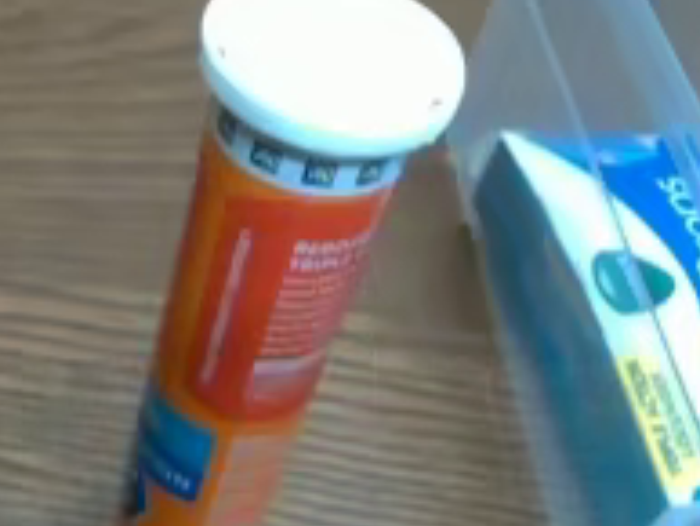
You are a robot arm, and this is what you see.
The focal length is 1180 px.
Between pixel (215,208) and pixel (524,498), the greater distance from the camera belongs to pixel (524,498).
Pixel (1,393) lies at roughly 26 centimetres from the camera.
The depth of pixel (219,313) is 17 centimetres.
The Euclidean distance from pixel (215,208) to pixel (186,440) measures 5 centimetres.
